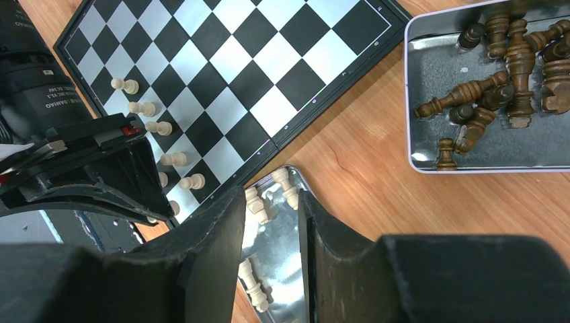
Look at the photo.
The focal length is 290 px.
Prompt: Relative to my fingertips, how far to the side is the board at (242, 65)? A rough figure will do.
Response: Close to 3cm left.

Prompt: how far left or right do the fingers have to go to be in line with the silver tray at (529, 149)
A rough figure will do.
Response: Best guess: 20cm right.

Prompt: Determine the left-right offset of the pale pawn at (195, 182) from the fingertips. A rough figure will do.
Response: I'd say 8cm left.

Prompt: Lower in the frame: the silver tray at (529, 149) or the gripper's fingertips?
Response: In the frame, the gripper's fingertips appear lower than the silver tray at (529, 149).

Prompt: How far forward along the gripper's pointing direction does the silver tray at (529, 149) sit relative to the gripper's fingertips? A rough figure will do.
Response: Estimated 7cm.

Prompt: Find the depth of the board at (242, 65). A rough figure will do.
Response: About 29cm.

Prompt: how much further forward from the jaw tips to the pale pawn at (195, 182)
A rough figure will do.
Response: About 9cm.

